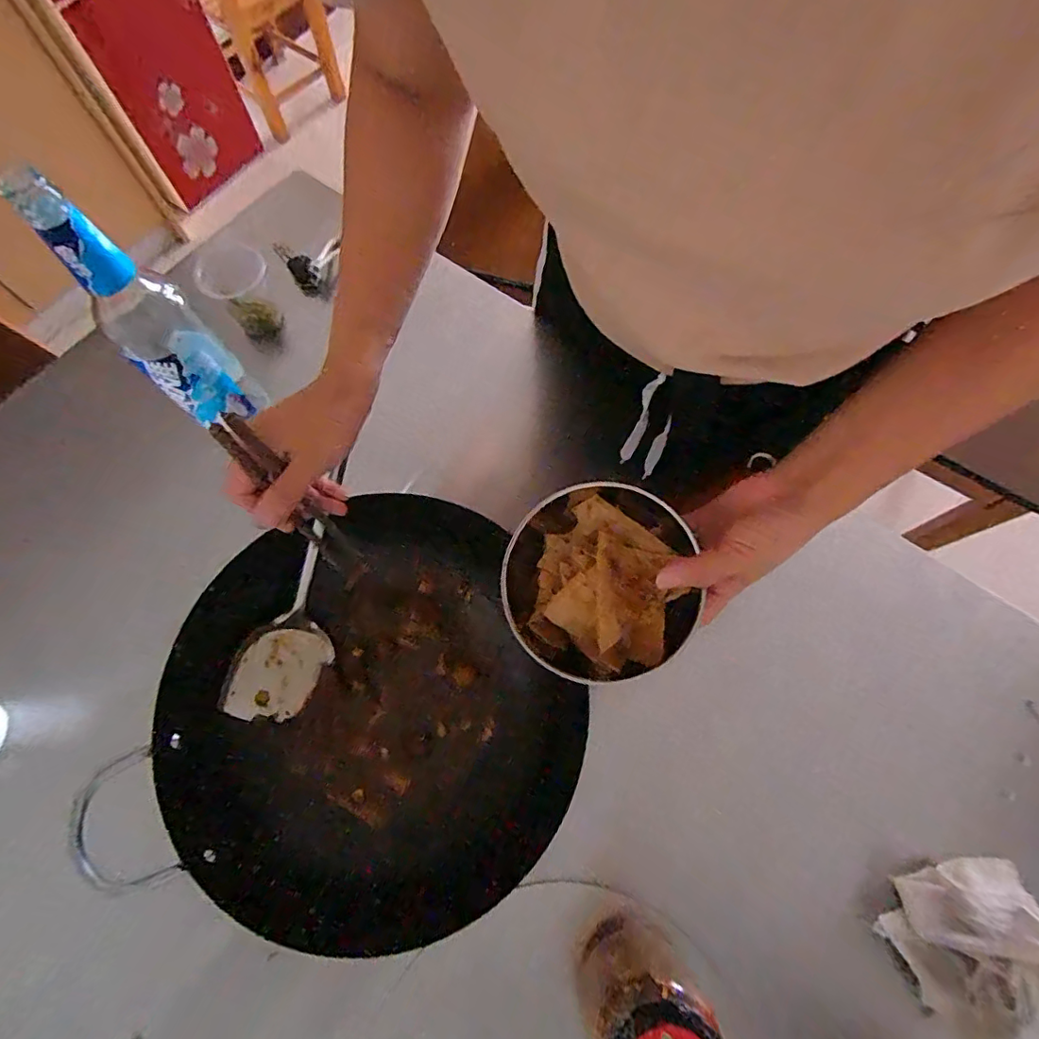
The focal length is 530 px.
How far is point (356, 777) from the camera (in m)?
0.421
